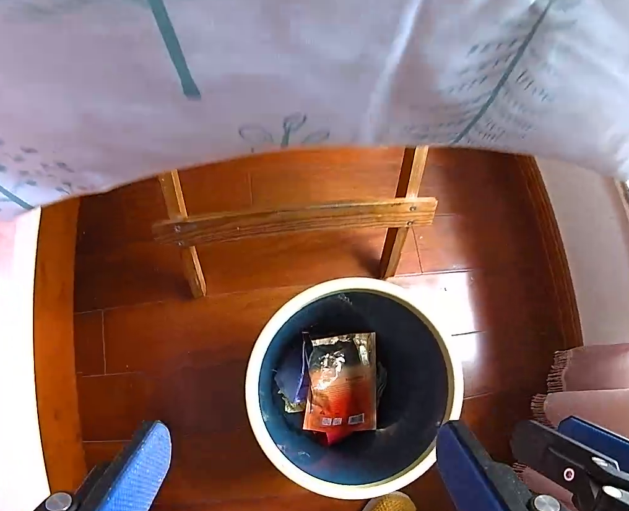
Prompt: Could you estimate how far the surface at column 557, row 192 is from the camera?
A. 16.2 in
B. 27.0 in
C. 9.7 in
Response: B

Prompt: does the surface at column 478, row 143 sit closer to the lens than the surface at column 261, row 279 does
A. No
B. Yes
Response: B

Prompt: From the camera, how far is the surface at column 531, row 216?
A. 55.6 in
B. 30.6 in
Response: B

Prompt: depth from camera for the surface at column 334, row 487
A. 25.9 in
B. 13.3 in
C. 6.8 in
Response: B

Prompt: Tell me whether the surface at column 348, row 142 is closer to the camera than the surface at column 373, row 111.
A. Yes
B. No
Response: B

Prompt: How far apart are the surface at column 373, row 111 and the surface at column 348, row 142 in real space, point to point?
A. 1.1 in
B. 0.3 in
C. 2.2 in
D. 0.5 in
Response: A

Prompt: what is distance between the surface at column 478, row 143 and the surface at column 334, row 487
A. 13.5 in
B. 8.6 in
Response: A

